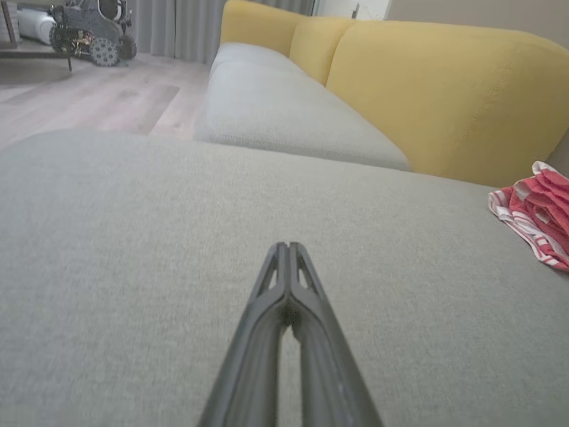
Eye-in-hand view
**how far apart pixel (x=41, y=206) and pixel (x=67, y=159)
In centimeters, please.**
That's roughly 10.8 centimeters.

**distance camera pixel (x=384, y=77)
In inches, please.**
41.0 inches from the camera.

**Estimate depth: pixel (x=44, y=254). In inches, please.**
Its depth is about 8.6 inches.

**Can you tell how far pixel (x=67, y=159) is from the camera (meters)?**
Roughly 0.347 meters from the viewpoint.

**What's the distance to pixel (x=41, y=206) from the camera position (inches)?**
Roughly 10.4 inches.

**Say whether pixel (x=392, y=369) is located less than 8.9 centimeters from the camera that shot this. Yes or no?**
No.

